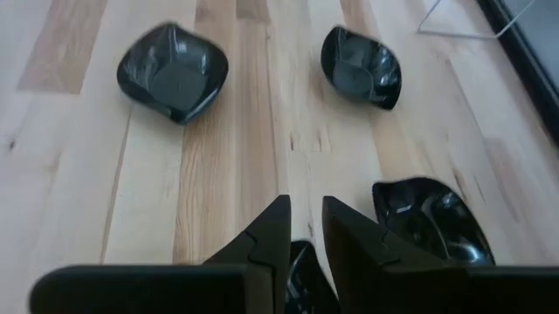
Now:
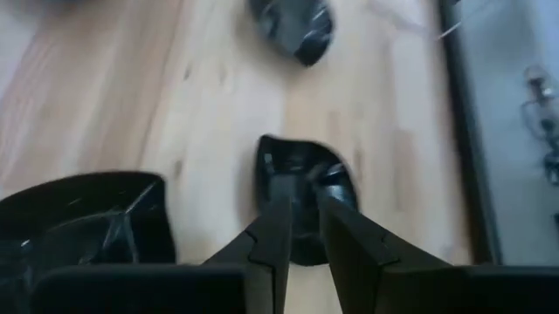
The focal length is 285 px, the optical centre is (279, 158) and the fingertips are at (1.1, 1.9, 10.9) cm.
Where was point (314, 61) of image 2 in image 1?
[393, 104]
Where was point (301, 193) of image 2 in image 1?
[418, 226]
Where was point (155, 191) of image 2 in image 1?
[308, 254]
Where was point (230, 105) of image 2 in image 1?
[333, 161]
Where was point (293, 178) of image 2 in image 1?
[411, 215]
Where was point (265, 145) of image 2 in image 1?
[377, 190]
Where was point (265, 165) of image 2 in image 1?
[383, 209]
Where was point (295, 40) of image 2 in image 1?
[371, 89]
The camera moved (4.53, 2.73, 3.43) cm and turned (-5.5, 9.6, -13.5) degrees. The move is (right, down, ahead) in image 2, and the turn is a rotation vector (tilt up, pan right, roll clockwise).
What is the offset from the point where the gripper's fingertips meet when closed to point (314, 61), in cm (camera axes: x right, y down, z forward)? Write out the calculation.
In image 1: (393, 104)
Lens distortion: small
Without the rotation = (393, 104) rotated by (5.5, -9.6, 13.5) degrees = (355, 101)
Disparity in x = 355 - 314 = 41 px
Pixels from centre = 355 - 279 = 76 px
Depth = (focal length · move right - pixels from centre · move ahead) / disparity = (285 · 4.53 - 76 · 3.43) / 41 = (1291.05 - 260.68) / 41 = 1030.37 / 41 = 25.1 cm
Right of the camera = (x - centre x) · depth / focal length = (314 - 279) · 25.1 / 285 = 3.1 cm
Down from the camera = (y - centre y) · depth / focal length = (61 - 158) · 25.1 / 285 = -8.5 cm
Offset = (right, down, depth) - fingertips = (3.1, -8.5, 25.1) - (1.1, 1.9, 10.9) = (2.0, -10.4, 14.2) cm
Between the fingers? no
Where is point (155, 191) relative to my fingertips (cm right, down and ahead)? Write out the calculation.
In image 1: (308, 254)
Lens distortion: small
Without the rotation = (308, 254) rotated by (5.5, -9.6, 13.5) degrees = (241, 223)
Disparity in x = 241 - 155 = 86 px
Pixels from centre = 241 - 279 = -38 px
Depth = (focal length · move right - pixels from centre · move ahead) / disparity = (285 · 4.53 - (-38) · 3.43) / 86 = (1291.05 - (-130.34)) / 86 = 1421.39 / 86 = 16.5 cm
Right of the camera = (x - centre x) · depth / focal length = (155 - 279) · 16.5 / 285 = -7.2 cm
Down from the camera = (y - centre y) · depth / focal length = (191 - 158) · 16.5 / 285 = 1.9 cm
Offset = (right, down, depth) - fingertips = (-7.2, 1.9, 16.5) - (1.1, 1.9, 10.9) = (-8.3, 0.0, 5.6) cm
Between the fingers? no
